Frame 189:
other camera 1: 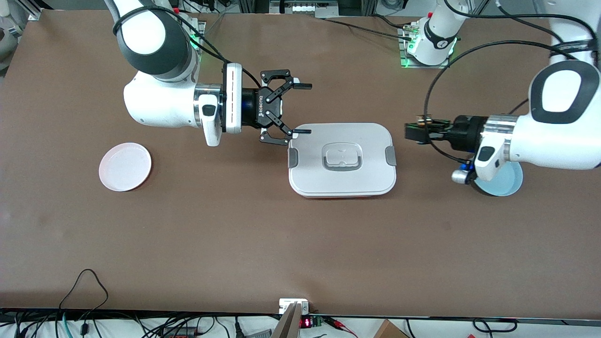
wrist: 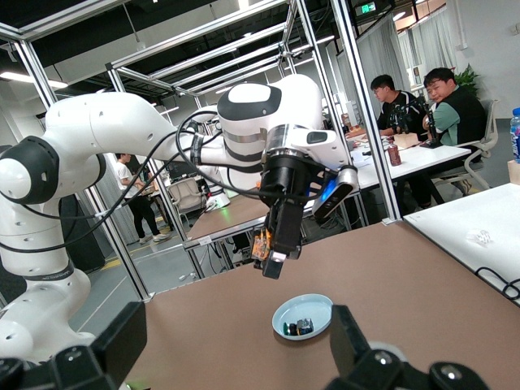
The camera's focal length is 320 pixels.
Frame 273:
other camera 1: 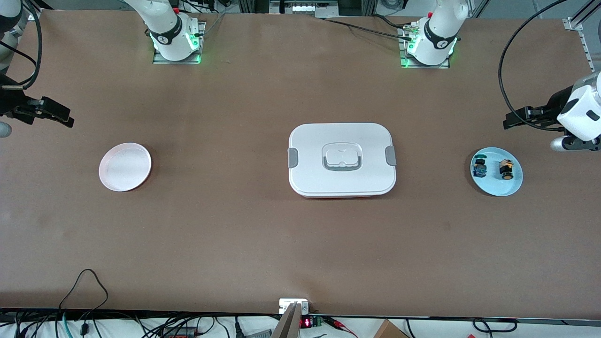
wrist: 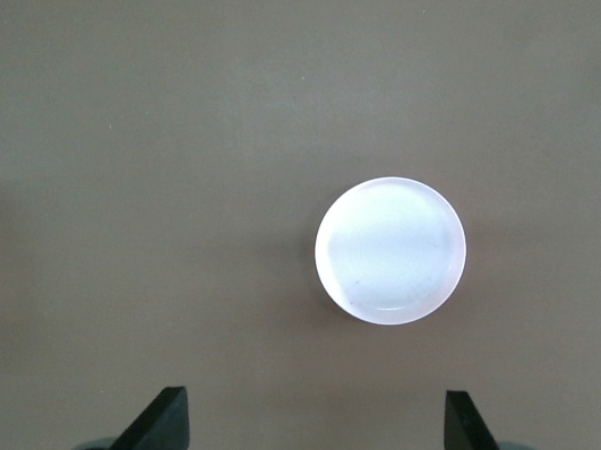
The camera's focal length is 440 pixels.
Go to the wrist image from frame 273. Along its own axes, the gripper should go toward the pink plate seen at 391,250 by 67 mm right and 3 mm up.
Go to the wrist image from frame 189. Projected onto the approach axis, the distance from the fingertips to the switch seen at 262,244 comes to 294 mm.
